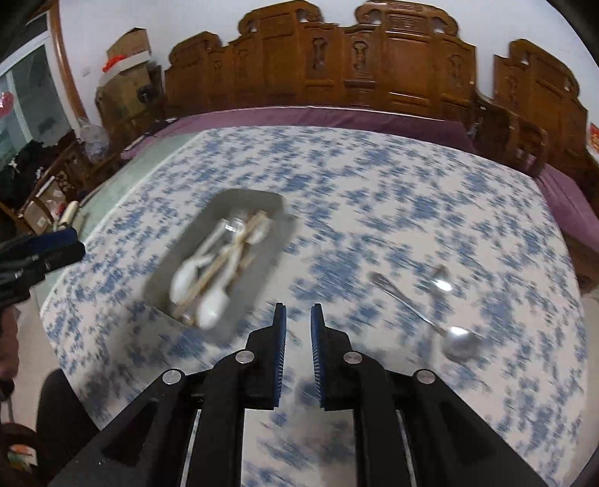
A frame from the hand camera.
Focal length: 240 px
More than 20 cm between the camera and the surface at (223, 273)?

yes

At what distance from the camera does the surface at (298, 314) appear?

Relative to the camera, the surface at (298, 314) sits at a depth of 25.9 cm.

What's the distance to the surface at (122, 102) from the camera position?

From the viewpoint of this photo, the surface at (122, 102) is 119.1 cm away.

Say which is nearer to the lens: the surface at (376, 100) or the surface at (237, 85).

Comparing the surface at (376, 100) and the surface at (237, 85), the smaller distance from the camera belongs to the surface at (376, 100).

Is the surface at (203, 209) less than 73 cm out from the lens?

yes

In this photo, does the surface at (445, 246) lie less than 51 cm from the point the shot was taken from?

yes

